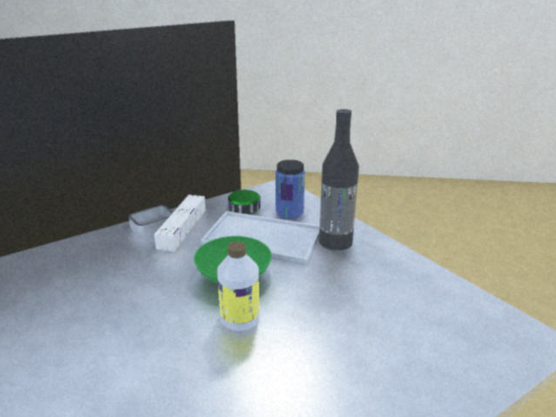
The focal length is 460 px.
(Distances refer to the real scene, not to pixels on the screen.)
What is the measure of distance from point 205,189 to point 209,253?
635mm

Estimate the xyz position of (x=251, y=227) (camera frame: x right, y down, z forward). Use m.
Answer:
(-0.064, 0.045, 1.101)

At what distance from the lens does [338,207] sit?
3.176ft

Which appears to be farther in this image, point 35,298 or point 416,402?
point 35,298

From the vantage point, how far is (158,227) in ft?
3.54

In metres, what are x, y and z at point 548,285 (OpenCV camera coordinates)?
(1.339, 0.379, 2.374)

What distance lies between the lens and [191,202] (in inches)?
44.75

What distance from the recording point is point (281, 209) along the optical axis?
1138mm

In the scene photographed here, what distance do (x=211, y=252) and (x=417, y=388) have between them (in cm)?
46.8

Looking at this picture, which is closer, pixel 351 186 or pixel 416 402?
pixel 416 402

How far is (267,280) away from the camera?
917 mm

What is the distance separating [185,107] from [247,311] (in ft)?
2.72

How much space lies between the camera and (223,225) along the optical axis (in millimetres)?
1108

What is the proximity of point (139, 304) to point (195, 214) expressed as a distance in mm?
317

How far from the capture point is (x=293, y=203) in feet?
3.68

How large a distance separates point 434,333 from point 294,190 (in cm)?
46.1

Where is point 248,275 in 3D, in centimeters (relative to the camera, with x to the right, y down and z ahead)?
(-4.8, 10.9, 75.0)

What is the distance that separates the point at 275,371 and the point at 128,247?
0.48 metres

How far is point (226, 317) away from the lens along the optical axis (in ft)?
2.58

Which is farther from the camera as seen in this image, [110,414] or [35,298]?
[35,298]

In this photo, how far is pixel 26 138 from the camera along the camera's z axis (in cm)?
117.5
